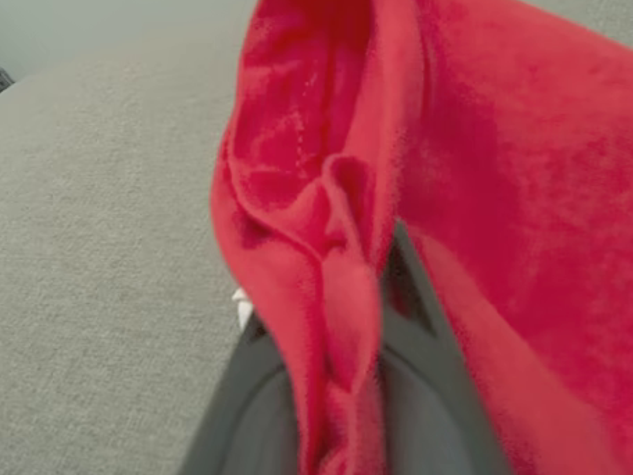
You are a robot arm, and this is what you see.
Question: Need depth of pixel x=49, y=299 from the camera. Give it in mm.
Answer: 326 millimeters.

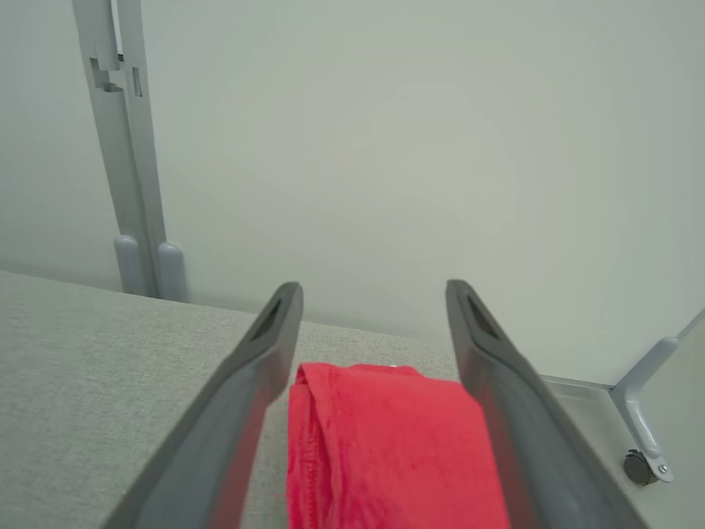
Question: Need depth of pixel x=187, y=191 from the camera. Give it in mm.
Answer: 549 millimeters.

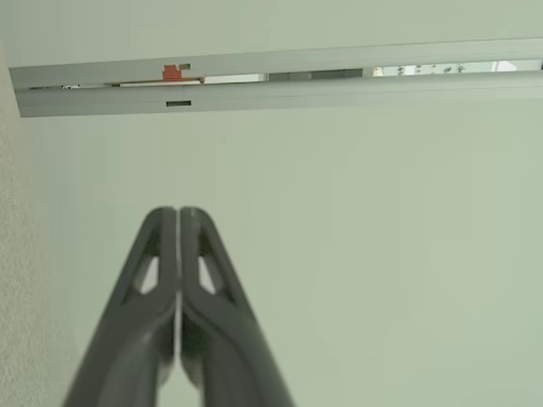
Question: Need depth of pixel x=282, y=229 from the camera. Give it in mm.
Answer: 867 millimeters.

